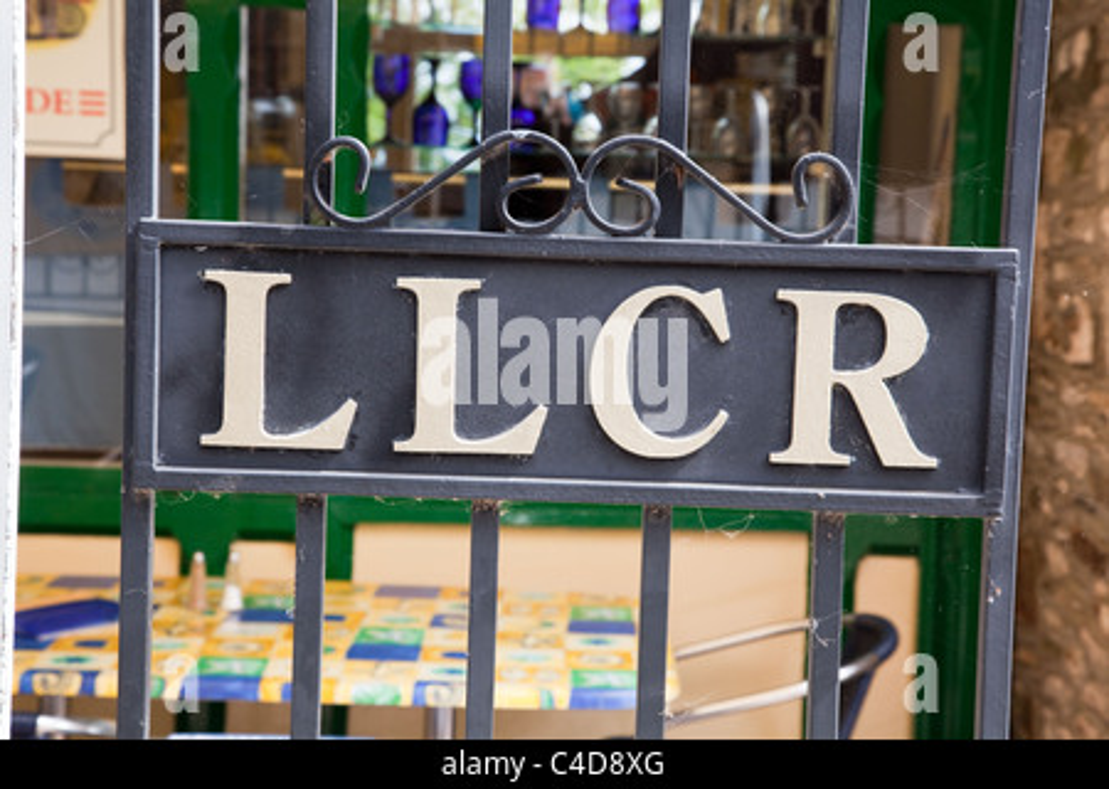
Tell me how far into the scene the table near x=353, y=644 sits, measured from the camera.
2.753 m.
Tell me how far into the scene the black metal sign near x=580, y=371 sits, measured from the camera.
1.318 m.
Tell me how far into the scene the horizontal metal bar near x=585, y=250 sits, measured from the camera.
1.300 m.
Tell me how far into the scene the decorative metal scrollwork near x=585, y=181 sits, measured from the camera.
1.301 m.
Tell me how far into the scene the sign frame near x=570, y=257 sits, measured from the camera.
1.304 m.
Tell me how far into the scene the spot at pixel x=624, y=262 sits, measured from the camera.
1.307 m.
